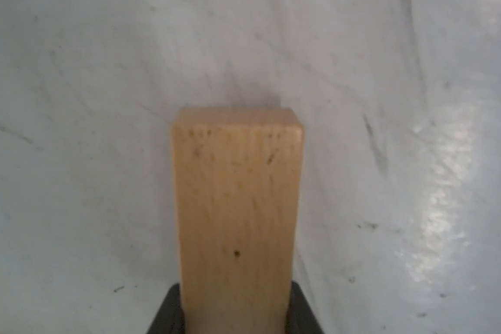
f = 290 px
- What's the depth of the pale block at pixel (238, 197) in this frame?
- The camera is 6.7 centimetres from the pale block at pixel (238, 197).
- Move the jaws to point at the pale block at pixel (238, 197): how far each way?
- Slide 0.0 centimetres right and 4.5 centimetres up.
